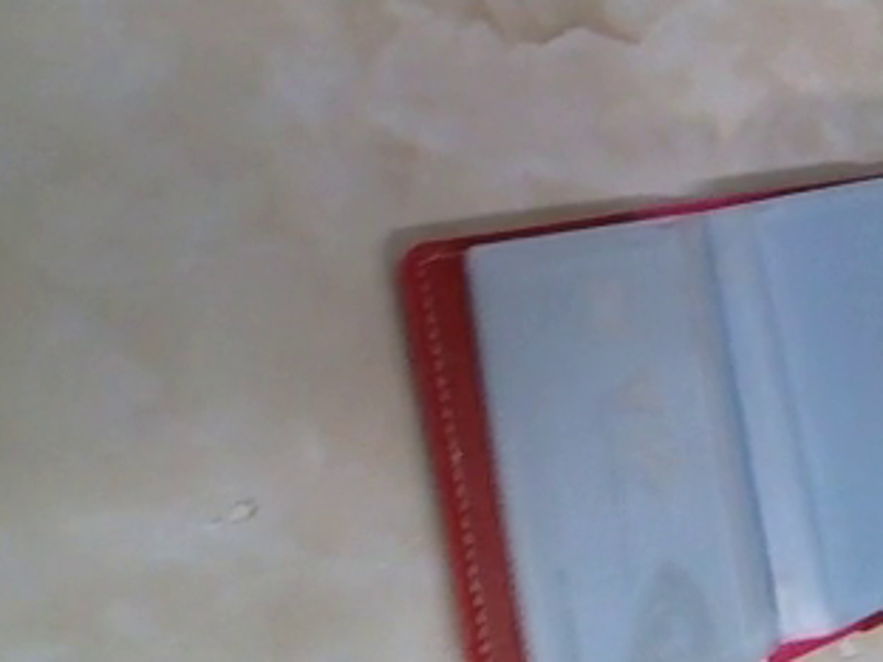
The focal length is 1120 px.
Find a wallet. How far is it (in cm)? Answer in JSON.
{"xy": [708, 439], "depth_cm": 23.6}
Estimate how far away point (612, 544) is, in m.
0.220
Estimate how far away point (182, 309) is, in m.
0.193
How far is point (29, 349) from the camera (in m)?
0.179
